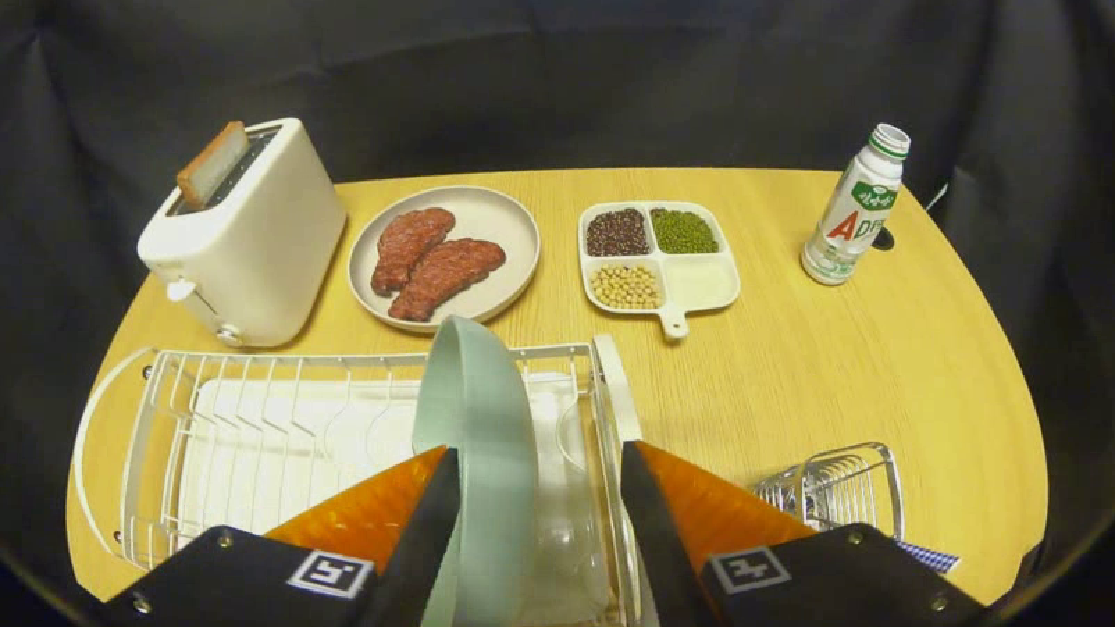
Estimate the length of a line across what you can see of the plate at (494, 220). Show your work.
Real size: about 20.5 cm
Opposite edges: (349, 280), (538, 236)
Apparent size = sqrt((538 - 349)^2 + (280 - 236)^2) = 194 px
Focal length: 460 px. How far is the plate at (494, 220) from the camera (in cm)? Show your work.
Distance from the camera = focal length * real size / apparent size = 460 * 20.5 / 194 = 48.6 cm
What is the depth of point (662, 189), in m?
0.555
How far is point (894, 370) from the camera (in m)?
0.340
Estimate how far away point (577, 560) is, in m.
0.252
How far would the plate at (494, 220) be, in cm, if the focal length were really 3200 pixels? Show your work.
Distance from the camera = focal length * real size / apparent size = 3200 * 20.5 / 194 = 338.1 cm
